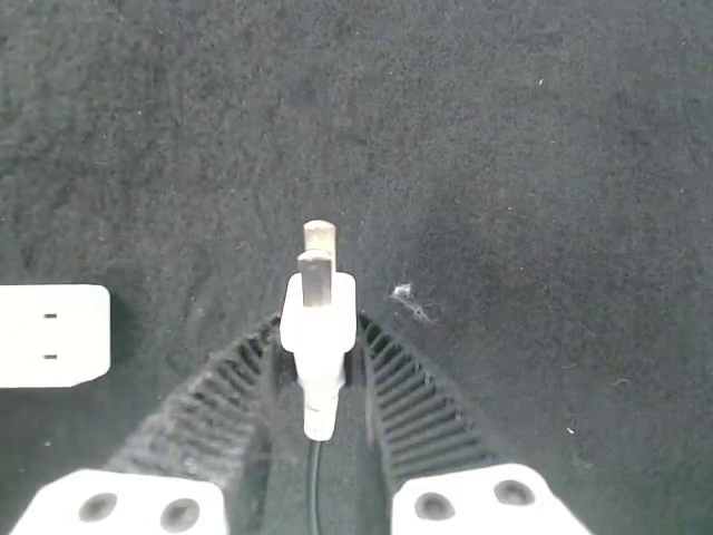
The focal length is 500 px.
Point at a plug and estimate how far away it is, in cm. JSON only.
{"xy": [318, 326], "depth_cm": 11.3}
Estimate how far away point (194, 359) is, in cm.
17.0
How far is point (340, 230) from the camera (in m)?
0.17
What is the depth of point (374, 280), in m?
0.17
